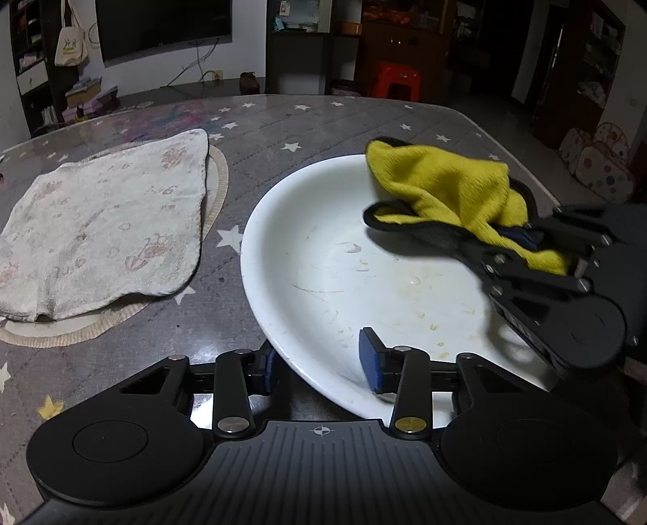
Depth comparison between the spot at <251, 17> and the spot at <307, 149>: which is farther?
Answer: the spot at <251, 17>
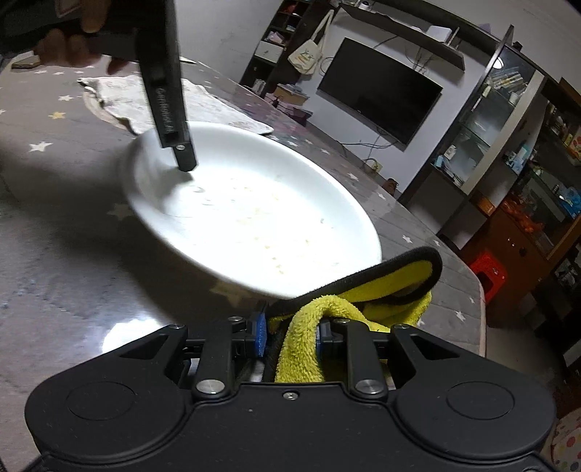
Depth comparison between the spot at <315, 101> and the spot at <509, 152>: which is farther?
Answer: the spot at <315, 101>
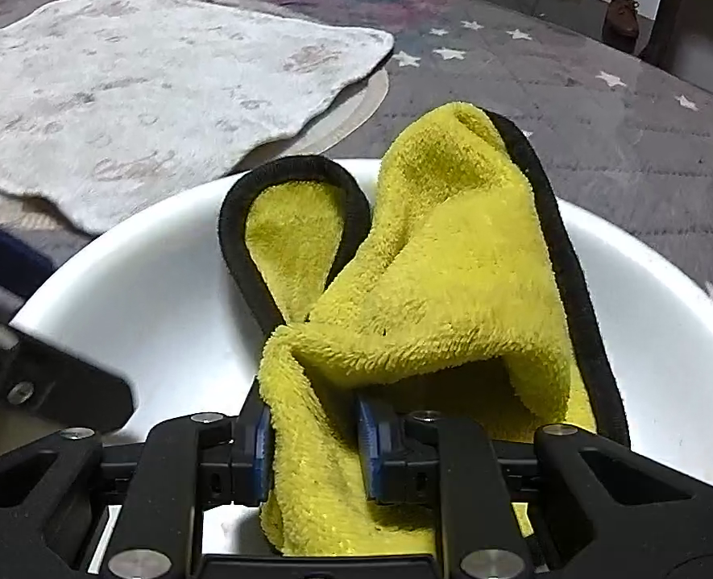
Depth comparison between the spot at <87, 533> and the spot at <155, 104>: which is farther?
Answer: the spot at <155, 104>
